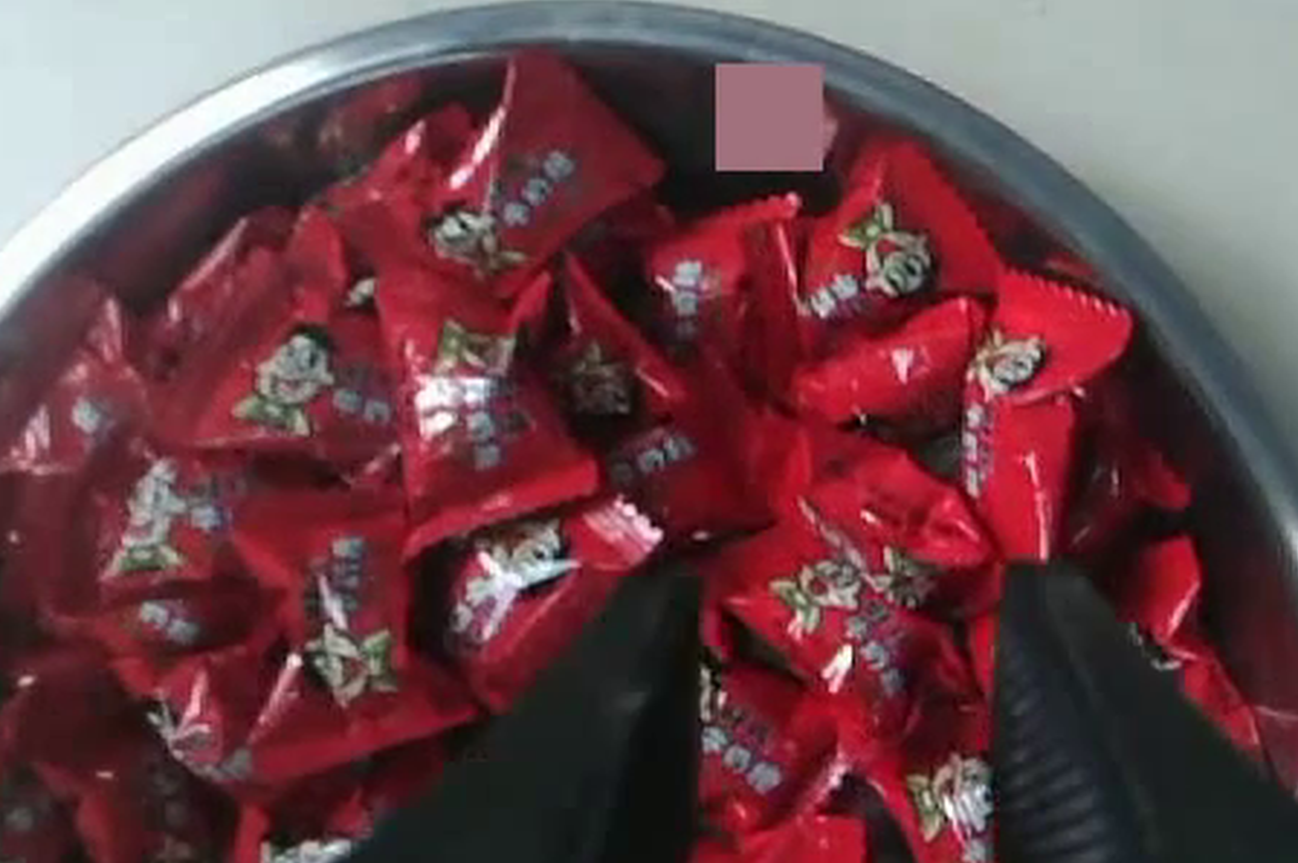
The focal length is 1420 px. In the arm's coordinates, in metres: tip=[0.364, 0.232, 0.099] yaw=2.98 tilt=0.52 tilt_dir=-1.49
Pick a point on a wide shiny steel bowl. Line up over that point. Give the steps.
Wide shiny steel bowl: pixel (227, 154)
Spot straight below the gripper: (924, 588)
Error right in the image: about -0.110 m
Error up in the image: about 0.065 m
Image right, in the arm's axes = (cos(yaw), sin(yaw)) = (cos(2.98), sin(2.98)) = (-0.987, 0.161)
Image up, in the arm's axes = (-sin(yaw), cos(yaw)) = (-0.161, -0.987)
Move = error right * image right + error up * image up = -0.110 * (-0.987, 0.161) + 0.065 * (-0.161, -0.987) = (0.098, -0.082) m
Goal = tip + move = (0.364, 0.232) + (0.098, -0.082) = (0.462, 0.150) m
Distance to move = sqrt(0.098^2 + (-0.082)^2) = 0.128 m
Already lined up (within 0.02 m)? 0.128 >= 0.02, so no
